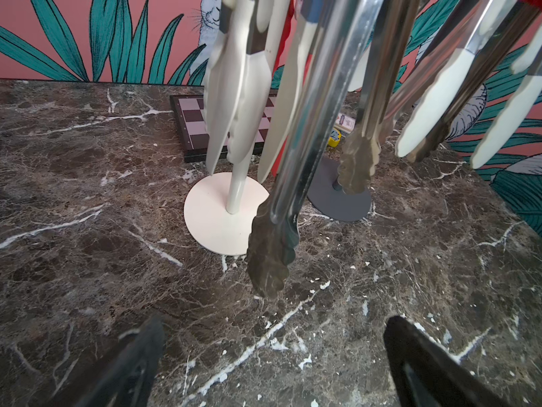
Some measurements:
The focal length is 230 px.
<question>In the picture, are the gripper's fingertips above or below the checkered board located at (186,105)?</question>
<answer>below</answer>
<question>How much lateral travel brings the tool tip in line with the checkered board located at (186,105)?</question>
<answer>left by 0.156 metres</answer>
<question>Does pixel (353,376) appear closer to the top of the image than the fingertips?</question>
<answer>no</answer>
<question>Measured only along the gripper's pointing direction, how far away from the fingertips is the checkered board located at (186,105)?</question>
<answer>0.389 metres</answer>
